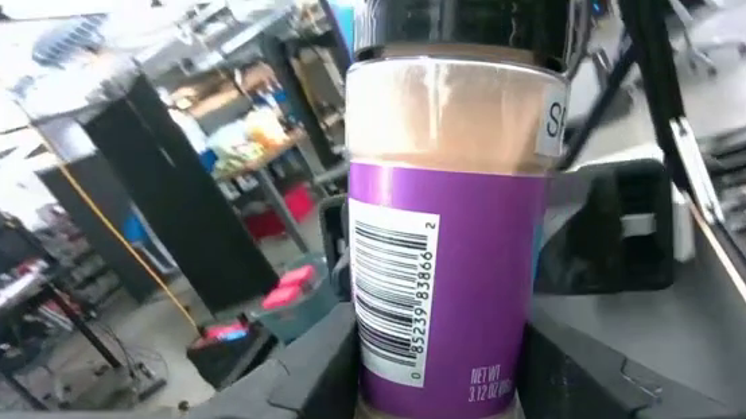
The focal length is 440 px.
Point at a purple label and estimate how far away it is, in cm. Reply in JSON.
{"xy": [442, 227], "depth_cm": 7.6}
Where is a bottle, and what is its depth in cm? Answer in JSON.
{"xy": [457, 97], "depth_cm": 7.1}
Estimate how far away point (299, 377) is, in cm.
6.8
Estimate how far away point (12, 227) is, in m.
2.668
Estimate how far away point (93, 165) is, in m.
3.689
